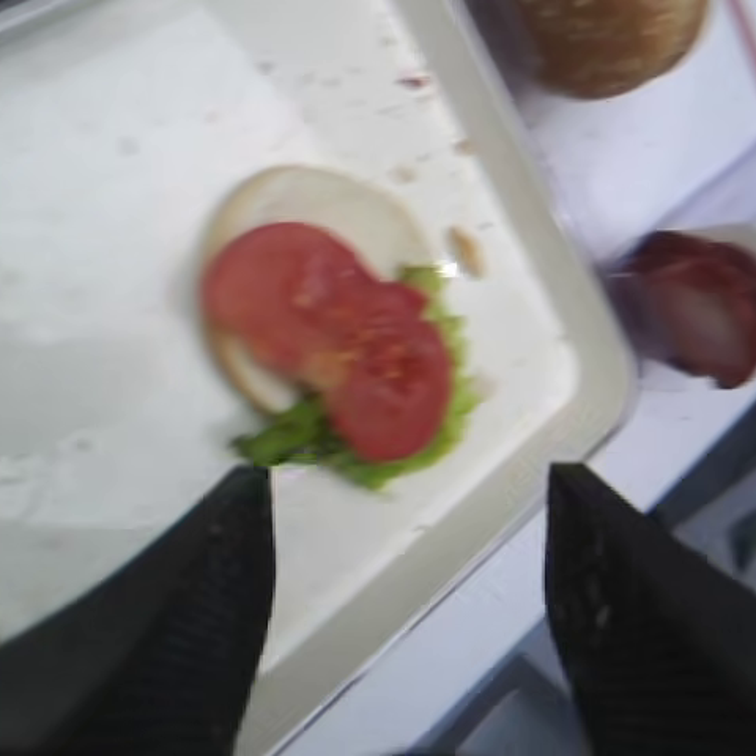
**Question:** How far is it from the fingertips to the tray at (531,235)?
**Answer:** 20.8 centimeters.

